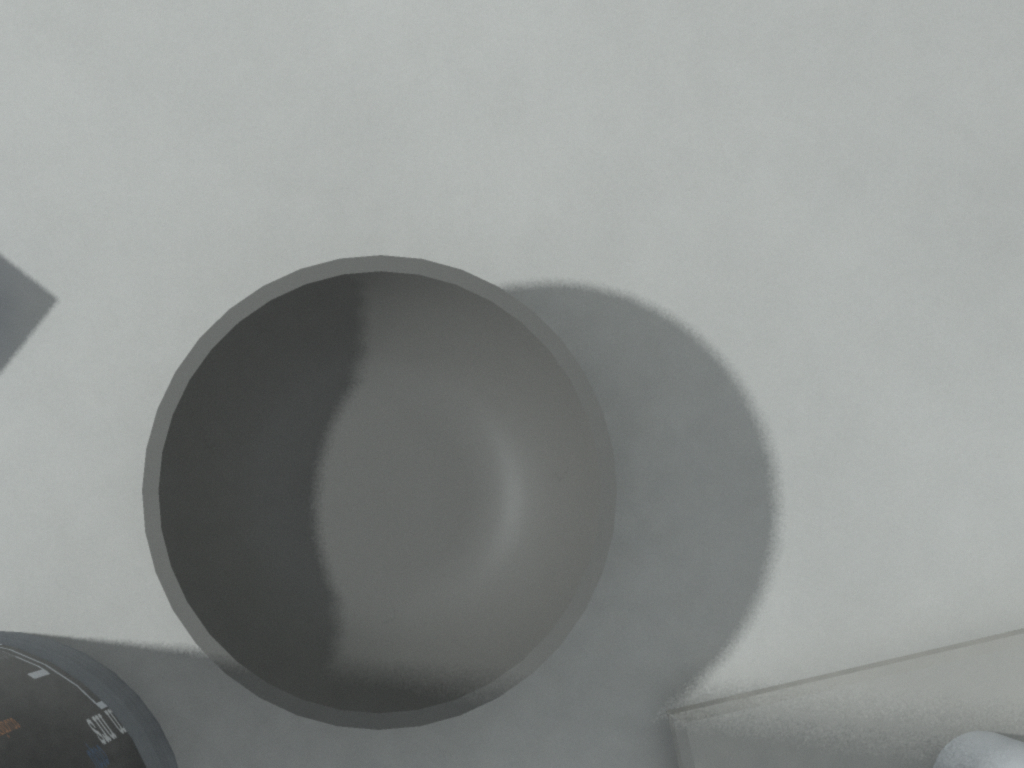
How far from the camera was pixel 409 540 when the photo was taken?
0.466m

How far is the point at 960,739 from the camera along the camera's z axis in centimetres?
45.1

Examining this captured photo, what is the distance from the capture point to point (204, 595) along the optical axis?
17.62 inches

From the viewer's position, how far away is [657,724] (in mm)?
469

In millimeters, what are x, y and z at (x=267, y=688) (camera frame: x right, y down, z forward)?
(-45, 56, 439)

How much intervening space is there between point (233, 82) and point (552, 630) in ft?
0.416

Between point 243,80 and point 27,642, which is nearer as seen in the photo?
point 27,642

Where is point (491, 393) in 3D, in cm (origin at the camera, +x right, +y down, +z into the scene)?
(-0.4, 0.2, 46.5)

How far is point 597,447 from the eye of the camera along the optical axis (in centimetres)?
44.3

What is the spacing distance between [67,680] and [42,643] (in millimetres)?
35

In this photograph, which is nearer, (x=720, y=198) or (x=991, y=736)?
(x=991, y=736)

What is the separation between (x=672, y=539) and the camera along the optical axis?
47.1 centimetres

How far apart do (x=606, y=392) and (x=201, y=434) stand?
8.0 centimetres

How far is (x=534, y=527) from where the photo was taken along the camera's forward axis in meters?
0.462

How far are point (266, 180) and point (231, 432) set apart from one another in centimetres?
5.2

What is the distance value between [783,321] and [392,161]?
0.274ft

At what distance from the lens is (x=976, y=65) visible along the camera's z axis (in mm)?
479

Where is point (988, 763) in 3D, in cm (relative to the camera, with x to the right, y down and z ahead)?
(8.3, 6.6, 41.8)

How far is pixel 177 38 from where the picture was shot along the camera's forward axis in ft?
1.560

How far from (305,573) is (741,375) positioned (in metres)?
0.094

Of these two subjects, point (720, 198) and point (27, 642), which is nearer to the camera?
point (27, 642)
